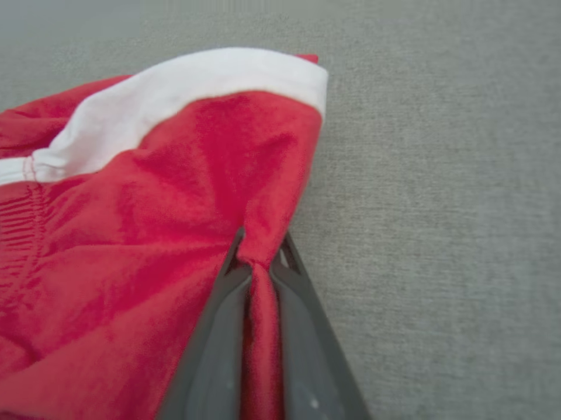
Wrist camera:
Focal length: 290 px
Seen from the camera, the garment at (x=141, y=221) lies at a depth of 10.5 cm.
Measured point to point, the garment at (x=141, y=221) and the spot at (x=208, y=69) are 6.2 cm apart.
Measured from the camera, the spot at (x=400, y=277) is 11.4 cm away.
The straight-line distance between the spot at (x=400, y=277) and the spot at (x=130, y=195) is 10.7 cm.
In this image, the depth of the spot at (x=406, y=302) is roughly 11.0 cm.
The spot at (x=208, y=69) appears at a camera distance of 10.1 cm.
